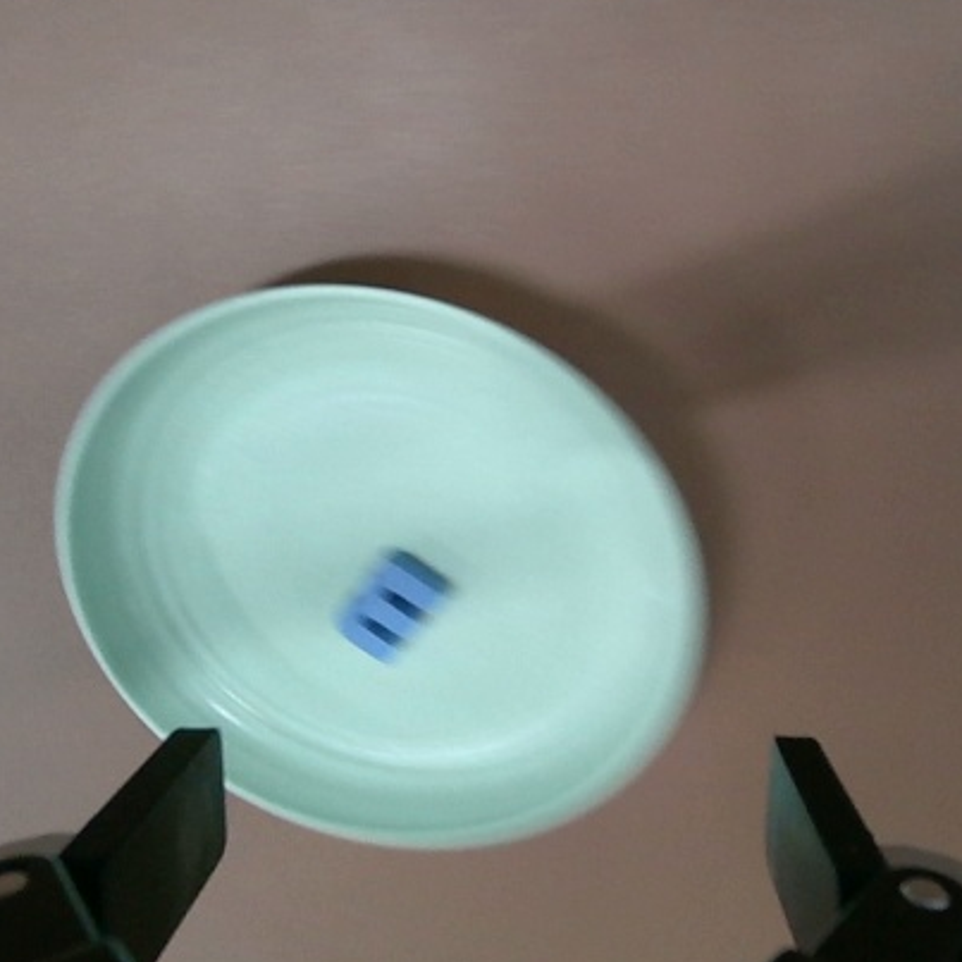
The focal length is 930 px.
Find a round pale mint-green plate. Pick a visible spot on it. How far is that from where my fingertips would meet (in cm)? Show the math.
Where the fingertips would meet: at (498, 782), depth ≈ 16.4 cm
Round pale mint-green plate: at (292, 435), depth ≈ 28.6 cm
Forward = object depth - fingertip depth = 28.6 - 16.4 = 12.2 cm
Right of the fingertips ≈ -7.1 cm
Down from the fingertips ≈ -6.1 cm
Straight-line distance = √(forward² + right² + down²) = √(12.2² + (-7.1)² + (-6.1)²) = 15.4 cm
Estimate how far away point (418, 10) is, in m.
0.239
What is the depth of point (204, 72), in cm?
25.2
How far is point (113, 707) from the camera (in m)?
0.349
